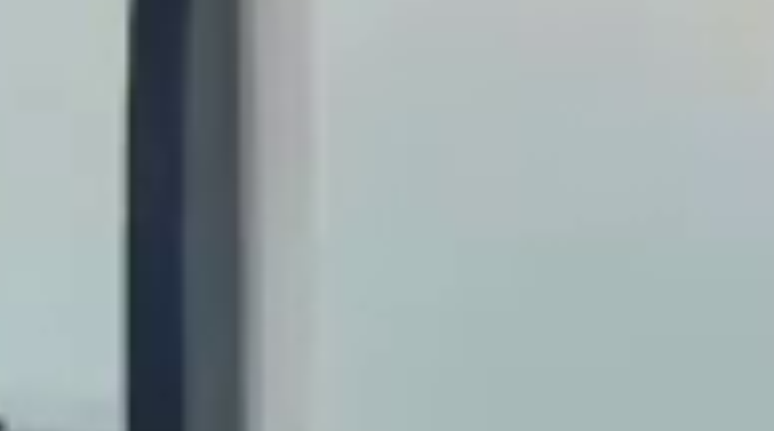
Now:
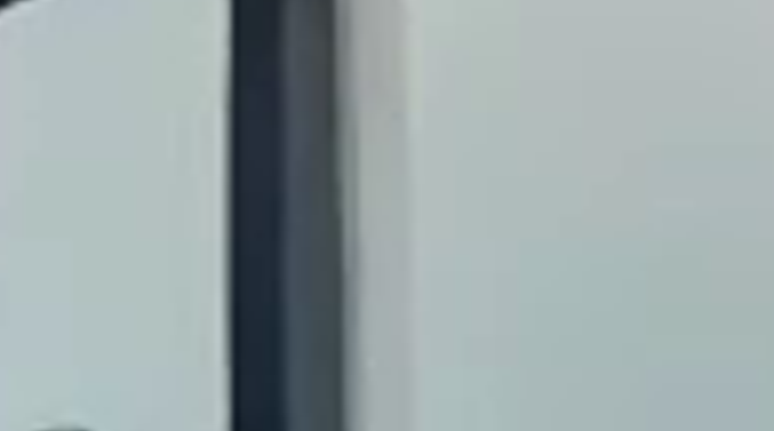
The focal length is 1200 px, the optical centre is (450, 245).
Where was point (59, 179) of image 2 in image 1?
out of view
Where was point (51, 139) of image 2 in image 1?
out of view
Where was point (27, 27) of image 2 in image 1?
out of view
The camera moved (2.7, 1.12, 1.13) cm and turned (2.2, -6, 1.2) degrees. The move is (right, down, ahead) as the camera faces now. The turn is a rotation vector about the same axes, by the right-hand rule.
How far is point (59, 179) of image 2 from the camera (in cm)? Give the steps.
Same point in image 1: out of view, so can't triangulate
Estimated depth ≈ 163.7 cm
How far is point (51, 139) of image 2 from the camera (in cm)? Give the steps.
Same point in image 1: out of view, so can't triangulate
Estimated depth ≈ 165.6 cm
